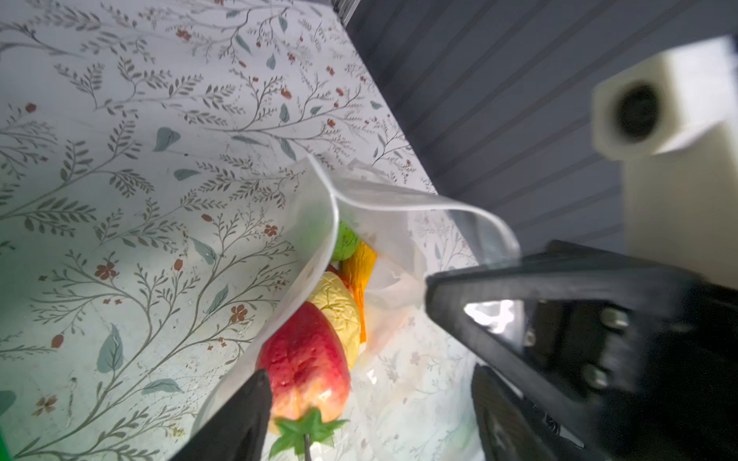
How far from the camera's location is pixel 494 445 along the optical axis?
0.265 ft

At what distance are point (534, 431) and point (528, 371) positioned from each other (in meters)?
0.05

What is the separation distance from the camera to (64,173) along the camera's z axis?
22.2 centimetres

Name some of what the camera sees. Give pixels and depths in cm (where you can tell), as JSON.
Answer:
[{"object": "clear bag", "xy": [402, 223]}, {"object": "red strawberry", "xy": [307, 366], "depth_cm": 15.6}]

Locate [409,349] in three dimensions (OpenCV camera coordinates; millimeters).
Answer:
(56, 153, 366)

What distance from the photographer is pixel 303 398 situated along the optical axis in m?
0.15

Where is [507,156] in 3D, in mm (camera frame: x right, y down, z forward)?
(257, -128, 490)

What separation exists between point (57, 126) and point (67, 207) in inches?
2.76

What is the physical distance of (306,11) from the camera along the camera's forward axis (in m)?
0.48

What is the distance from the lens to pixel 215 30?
0.35m

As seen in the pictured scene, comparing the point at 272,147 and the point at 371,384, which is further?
the point at 272,147

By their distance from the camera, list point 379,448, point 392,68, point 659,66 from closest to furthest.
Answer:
1. point 659,66
2. point 379,448
3. point 392,68

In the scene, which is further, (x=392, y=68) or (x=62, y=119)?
(x=392, y=68)

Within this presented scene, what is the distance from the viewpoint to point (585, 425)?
0.10 meters

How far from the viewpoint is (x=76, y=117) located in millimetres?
238

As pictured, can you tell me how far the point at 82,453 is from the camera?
0.596 ft

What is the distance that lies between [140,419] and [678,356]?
12.26 inches

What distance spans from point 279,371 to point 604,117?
0.663 feet
